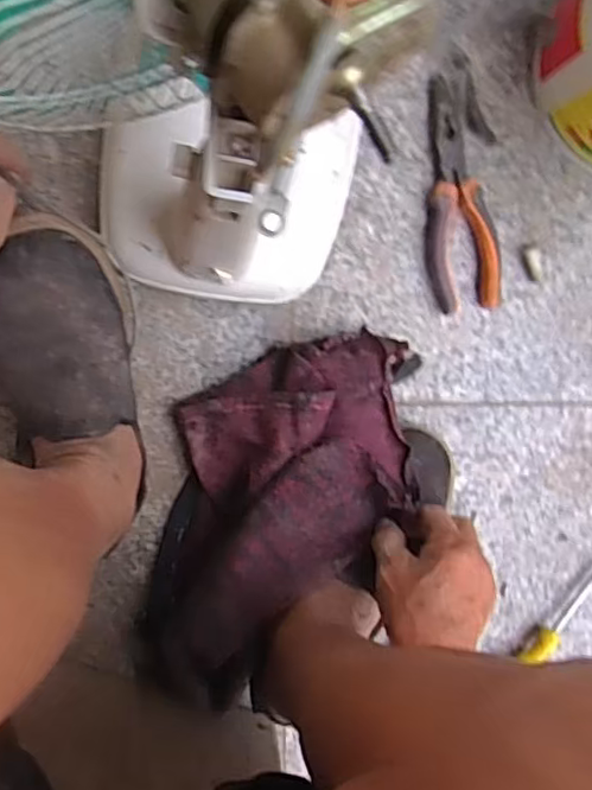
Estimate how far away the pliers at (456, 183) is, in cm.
55.4
